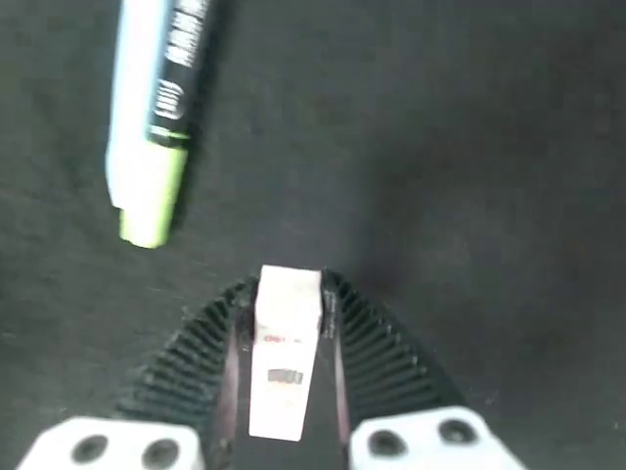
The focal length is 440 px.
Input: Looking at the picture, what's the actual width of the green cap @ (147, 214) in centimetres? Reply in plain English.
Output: I'd estimate 1.6 centimetres.
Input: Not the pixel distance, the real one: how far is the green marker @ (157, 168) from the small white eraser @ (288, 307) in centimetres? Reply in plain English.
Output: Around 7.0 centimetres, point to point.
